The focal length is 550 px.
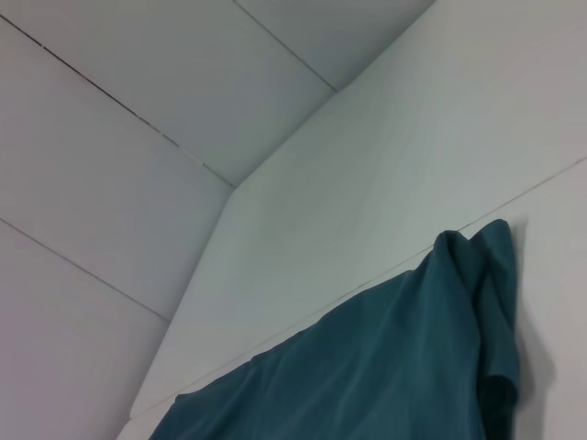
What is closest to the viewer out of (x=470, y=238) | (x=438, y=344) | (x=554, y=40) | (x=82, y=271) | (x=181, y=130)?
(x=438, y=344)

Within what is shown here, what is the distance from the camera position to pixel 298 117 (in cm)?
114.6

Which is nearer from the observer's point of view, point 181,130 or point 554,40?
point 554,40

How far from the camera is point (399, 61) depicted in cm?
88.5

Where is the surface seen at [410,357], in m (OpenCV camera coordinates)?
(0.080, 0.097, 0.398)

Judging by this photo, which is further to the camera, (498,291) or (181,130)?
(181,130)

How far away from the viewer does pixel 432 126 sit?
2.095 feet

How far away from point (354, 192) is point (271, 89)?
475mm

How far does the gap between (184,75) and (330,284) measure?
0.683 metres

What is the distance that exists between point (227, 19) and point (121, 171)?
39.3 cm

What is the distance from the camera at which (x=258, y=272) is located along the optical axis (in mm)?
836

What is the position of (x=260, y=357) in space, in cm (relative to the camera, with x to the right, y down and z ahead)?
(-4.2, 15.0, 61.9)

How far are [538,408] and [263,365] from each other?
340 millimetres

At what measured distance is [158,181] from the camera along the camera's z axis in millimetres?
1224

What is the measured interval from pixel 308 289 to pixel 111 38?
731mm

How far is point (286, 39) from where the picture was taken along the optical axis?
3.341 feet

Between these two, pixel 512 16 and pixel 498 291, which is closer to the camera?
pixel 498 291

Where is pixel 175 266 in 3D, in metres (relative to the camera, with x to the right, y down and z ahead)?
(-0.261, 0.093, 1.182)

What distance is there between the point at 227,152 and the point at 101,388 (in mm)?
556

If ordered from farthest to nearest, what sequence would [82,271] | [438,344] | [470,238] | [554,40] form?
1. [82,271]
2. [554,40]
3. [470,238]
4. [438,344]

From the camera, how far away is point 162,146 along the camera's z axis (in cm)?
125.3

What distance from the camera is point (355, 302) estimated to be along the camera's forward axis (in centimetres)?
51.0

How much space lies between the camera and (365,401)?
1.404 ft
